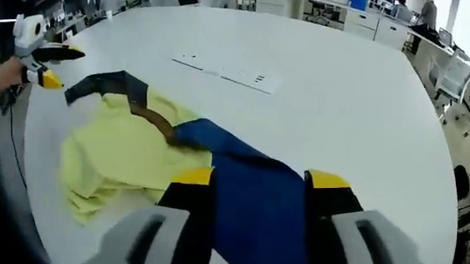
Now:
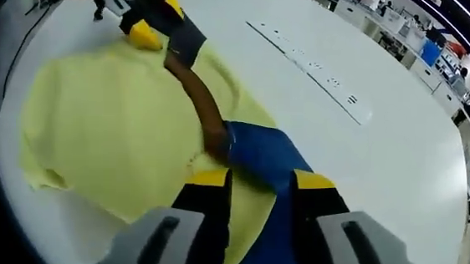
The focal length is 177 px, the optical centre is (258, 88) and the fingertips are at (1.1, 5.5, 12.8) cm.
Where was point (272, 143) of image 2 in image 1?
[201, 126]
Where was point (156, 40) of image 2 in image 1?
[120, 99]
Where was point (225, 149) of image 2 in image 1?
[179, 140]
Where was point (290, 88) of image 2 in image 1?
[210, 92]
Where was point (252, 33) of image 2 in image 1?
[177, 66]
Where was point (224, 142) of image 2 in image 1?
[177, 137]
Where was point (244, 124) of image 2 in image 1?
[184, 123]
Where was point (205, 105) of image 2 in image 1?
[161, 124]
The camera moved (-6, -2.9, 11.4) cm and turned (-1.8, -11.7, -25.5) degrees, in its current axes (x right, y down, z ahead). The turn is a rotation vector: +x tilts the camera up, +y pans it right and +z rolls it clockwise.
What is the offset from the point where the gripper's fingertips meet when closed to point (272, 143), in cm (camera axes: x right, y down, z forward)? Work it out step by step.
Match in image 1: (201, 126)
Lens distortion: too large to triangulate
Depth by eye ≈ 14.3 cm
Right of the camera ≈ 1.2 cm
Down from the camera ≈ 4.6 cm
Offset = (right, down, depth) - fingertips = (1.2, 4.6, 14.3) - (1.1, 5.5, 12.8) = (0.1, -0.9, 1.5) cm
Would the fingertips close on that exact spot? no
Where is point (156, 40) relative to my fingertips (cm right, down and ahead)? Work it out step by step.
Match in image 1: (120, 99)
Lens distortion: too large to triangulate
Depth by eye ≈ 19.6 cm
Right of the camera ≈ -13.2 cm
Down from the camera ≈ -6.2 cm
Offset = (right, down, depth) - fingertips = (-13.2, -6.2, 19.6) - (1.1, 5.5, 12.8) = (-14.3, -11.7, 6.8) cm
Would the fingertips close on that exact spot? no
